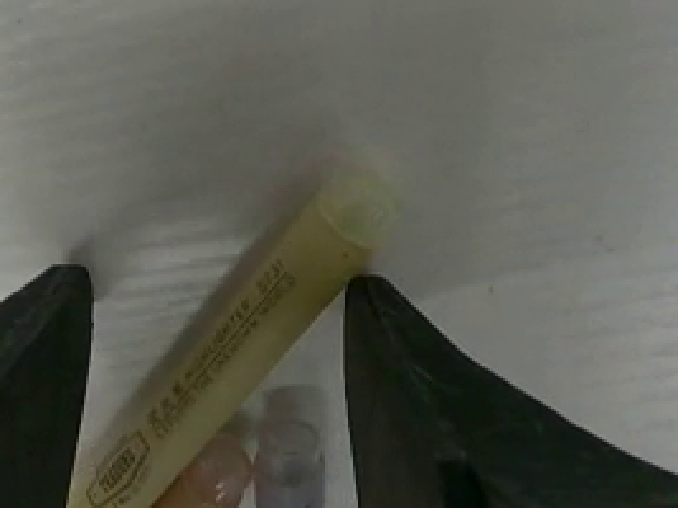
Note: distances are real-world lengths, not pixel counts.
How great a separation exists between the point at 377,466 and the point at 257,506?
0.06 metres

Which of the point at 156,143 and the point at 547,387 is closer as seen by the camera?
the point at 156,143

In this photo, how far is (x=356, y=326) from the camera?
0.446 ft

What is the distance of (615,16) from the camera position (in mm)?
127

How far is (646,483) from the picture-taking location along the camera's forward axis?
7.7 centimetres

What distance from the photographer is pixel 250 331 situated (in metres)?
0.15

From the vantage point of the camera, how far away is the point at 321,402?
160 mm

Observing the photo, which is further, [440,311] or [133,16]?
[440,311]

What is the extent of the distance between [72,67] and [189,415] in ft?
0.18

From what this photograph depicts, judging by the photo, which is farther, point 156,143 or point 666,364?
point 666,364

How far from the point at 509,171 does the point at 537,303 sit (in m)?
0.02

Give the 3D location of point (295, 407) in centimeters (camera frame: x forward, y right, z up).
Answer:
(16.0, -0.7, -2.4)

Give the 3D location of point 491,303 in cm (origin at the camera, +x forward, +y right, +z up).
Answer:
(15.1, 2.2, -0.7)

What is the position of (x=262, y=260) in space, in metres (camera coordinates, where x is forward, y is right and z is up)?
(0.144, -0.011, -0.001)

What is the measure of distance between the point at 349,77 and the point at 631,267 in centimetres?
5.1

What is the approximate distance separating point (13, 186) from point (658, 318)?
0.10 metres

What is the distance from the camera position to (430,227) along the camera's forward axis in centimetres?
14.3

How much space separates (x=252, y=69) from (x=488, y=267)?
46 mm

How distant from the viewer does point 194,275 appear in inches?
5.71

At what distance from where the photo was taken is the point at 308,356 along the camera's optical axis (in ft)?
0.51

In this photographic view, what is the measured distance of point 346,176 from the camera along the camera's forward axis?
0.451 ft
